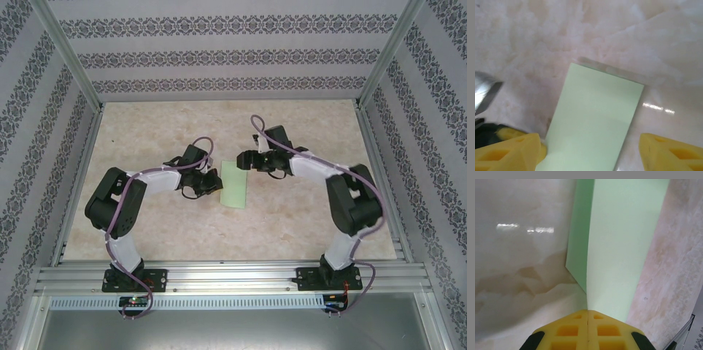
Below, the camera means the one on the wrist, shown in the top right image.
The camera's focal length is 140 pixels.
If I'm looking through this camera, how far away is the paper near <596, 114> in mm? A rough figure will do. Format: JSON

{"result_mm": 177}

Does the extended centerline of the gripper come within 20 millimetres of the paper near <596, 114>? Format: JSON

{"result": false}

